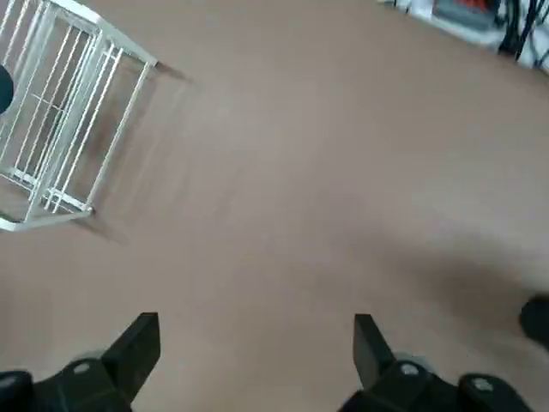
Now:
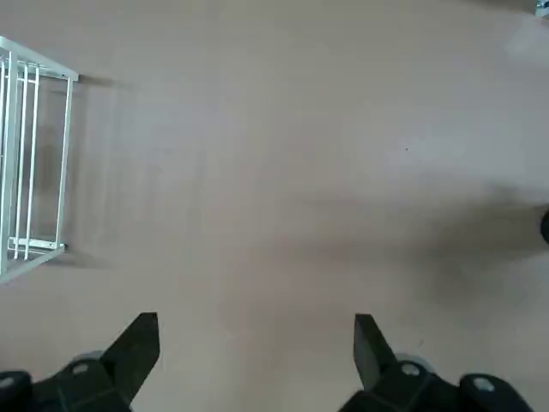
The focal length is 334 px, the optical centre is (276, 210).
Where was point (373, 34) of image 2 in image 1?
[447, 102]
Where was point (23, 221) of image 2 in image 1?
[64, 174]
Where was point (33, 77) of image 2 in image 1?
[115, 54]
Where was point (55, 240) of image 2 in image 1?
[85, 202]
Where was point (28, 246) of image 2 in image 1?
[61, 200]
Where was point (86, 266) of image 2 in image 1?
[104, 234]
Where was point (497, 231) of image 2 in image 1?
[518, 339]
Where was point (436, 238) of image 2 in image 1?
[448, 323]
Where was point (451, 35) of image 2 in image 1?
[528, 126]
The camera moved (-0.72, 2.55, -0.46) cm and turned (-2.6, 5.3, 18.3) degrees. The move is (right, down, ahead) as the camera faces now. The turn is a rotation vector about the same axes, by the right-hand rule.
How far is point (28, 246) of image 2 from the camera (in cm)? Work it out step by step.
Match in image 1: (61, 200)
Lens distortion: small
With the camera's turn undone = (61, 200) rotated by (2.6, -5.3, -18.3) degrees = (21, 261)
Disparity in y = 261 − 246 = 15 px
Pixels from centre = 261 − 210 = 51 px
Depth = (focal length × move down − pixels from centre × move ahead) / disparity = (334 × 2.55 − 51 × (-0.46)) / 15 = (851.7 − (-23.46)) / 15 = 875.16 / 15 = 58.3 cm
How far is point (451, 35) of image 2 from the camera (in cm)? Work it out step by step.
Match in image 1: (528, 126)
Lens distortion: small
With the camera's turn undone = (528, 126) rotated by (2.6, -5.3, -18.3) degrees = (448, 48)
Disparity in y = 48 − 35 = 13 px
Pixels from centre = 48 − 210 = -162 px
Depth = (focal length × move down − pixels from centre × move ahead) / disparity = (334 × 2.55 − (-162) × (-0.46)) / 13 = (851.7 − 74.52) / 13 = 777.18 / 13 = 59.8 cm
